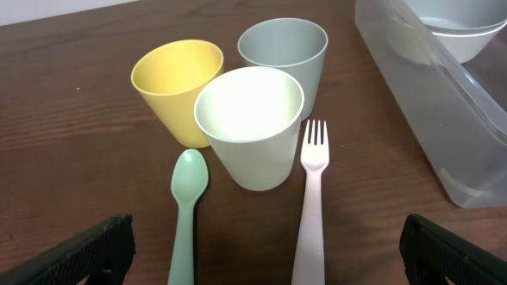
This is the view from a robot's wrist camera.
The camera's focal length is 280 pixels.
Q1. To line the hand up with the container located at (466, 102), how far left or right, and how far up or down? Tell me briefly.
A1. It needs 12.2 cm right and 1.4 cm up.

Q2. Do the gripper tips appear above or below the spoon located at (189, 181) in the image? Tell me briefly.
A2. In the image, the gripper tips are below the spoon located at (189, 181).

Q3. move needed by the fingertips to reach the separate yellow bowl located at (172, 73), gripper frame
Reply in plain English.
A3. 8.7 cm left, 0.3 cm up and 19.5 cm forward in the hand's frame.

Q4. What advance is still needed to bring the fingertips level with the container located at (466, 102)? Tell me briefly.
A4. 8.6 cm in the pointing direction.

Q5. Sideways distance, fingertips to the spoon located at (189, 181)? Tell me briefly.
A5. 6.5 cm left, more or less.

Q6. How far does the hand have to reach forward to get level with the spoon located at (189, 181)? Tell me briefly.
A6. About 13.2 cm.

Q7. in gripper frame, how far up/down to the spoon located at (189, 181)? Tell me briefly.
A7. Move 7.7 cm down.

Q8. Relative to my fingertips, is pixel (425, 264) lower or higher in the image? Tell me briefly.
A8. In the image, pixel (425, 264) appears lower than the fingertips.

